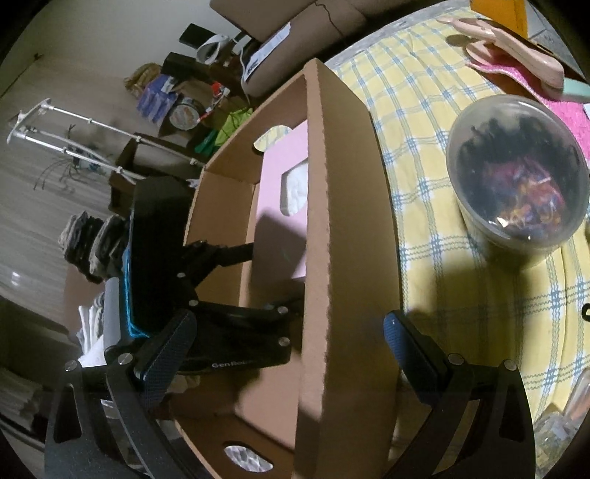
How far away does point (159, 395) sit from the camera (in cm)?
6.2

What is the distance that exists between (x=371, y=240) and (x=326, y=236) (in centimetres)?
4.3

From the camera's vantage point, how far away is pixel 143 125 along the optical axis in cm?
129.9

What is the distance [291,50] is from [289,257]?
83.5cm

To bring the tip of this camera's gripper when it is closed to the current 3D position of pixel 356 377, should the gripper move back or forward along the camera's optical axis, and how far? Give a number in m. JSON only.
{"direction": "back", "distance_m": 0.041}

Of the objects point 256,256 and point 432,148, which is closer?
point 432,148

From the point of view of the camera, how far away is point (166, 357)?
0.075m

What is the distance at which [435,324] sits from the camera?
11.8cm

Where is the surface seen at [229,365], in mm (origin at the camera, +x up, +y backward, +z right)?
(-70, -115, -35)

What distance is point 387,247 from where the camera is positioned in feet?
0.452

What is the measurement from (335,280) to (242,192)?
0.284m

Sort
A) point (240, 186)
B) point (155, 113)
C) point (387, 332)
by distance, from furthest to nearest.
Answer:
1. point (155, 113)
2. point (240, 186)
3. point (387, 332)

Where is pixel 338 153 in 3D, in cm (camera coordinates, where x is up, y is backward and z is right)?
(5.1, -11.9, 2.7)

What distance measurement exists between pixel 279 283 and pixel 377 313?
0.296 ft

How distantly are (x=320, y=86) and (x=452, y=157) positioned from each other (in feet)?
0.347

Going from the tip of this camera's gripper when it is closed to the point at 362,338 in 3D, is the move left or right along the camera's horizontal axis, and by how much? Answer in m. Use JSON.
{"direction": "right", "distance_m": 0.033}

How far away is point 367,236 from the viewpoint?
4.70 inches

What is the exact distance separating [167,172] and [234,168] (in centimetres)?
127.9

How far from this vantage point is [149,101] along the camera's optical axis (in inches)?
47.08

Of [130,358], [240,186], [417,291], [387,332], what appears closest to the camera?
[130,358]

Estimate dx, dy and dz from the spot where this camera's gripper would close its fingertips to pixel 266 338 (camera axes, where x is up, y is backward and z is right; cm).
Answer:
(-2.2, -0.4, -1.5)

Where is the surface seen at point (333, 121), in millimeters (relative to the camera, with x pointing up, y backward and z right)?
(79, -128, 28)

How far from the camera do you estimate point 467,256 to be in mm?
112

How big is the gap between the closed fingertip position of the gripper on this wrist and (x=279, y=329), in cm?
2.4

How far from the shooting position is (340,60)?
28.9 centimetres

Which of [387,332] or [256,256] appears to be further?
[256,256]

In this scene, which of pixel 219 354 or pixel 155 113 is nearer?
pixel 219 354
